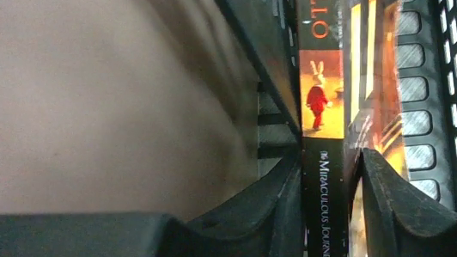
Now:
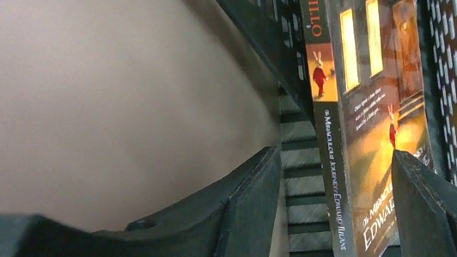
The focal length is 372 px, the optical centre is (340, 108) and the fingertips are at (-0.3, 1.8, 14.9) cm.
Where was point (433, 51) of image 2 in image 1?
[448, 79]
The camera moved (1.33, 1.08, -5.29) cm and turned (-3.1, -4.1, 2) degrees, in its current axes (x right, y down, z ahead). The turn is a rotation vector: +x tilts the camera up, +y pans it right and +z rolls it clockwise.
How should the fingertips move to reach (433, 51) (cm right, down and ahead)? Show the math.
In image 1: (448, 79)
Lens distortion: small
Without the rotation = (448, 79) rotated by (3.1, 4.1, -2) degrees = (477, 53)
Disparity in x = 477 - 433 = 44 px
Pixels from centre = 477 - 340 = 137 px
Depth = (focal length * move right - pixels from centre * move ahead) / disparity = (372 * 1.33 - 137 * (-5.29)) / 44 = (494.76 - (-724.73)) / 44 = 1219.49 / 44 = 27.7 cm
Right of the camera = (x - centre x) * depth / focal length = (433 - 340) * 27.7 / 372 = 6.9 cm
Down from the camera = (y - centre y) * depth / focal length = (51 - 108) * 27.7 / 372 = -4.2 cm
From the fingertips = (right, down, depth) - fingertips = (6.9, -4.2, 27.7) - (-0.3, 1.8, 14.9) = (7.2, -6.0, 12.8) cm
If I closed now, would that point be between the fingertips? no
